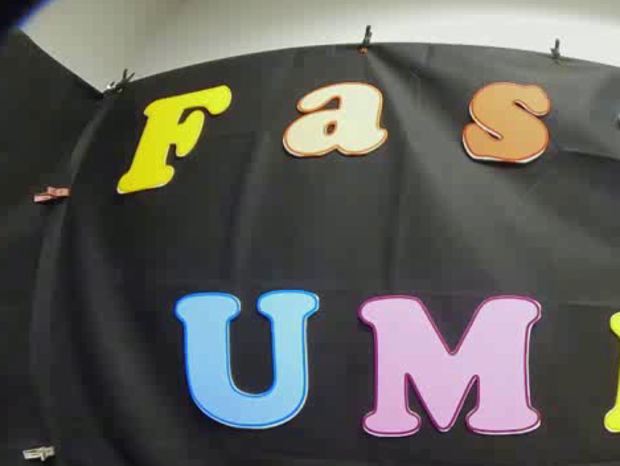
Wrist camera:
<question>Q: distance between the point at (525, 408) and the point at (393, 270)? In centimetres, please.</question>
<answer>Estimated: 42.2 cm.</answer>
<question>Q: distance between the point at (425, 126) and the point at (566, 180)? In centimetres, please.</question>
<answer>Estimated: 36.6 cm.</answer>
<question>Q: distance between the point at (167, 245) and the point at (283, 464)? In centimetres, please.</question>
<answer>Estimated: 62.7 cm.</answer>
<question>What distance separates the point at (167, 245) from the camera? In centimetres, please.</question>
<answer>The point at (167, 245) sits about 104.9 cm away.</answer>
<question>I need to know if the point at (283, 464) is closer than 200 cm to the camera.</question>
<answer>yes</answer>
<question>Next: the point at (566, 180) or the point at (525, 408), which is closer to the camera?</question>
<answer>Pretty sure it's the point at (525, 408).</answer>
